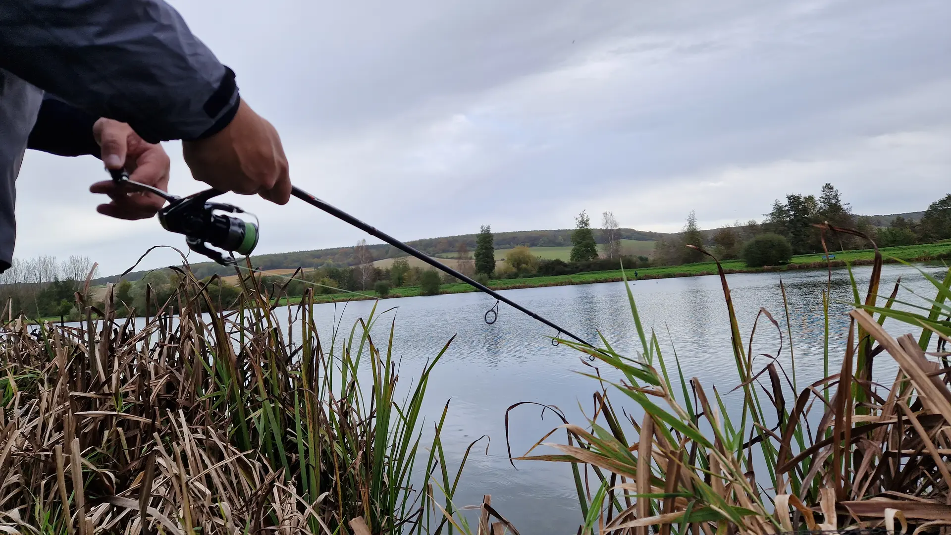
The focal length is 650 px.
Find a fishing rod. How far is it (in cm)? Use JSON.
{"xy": [246, 238], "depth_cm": 106.5}
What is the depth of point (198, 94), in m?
0.689
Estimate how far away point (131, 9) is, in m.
0.648
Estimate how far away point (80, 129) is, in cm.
104.0
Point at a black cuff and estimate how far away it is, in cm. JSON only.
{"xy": [223, 104], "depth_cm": 71.2}
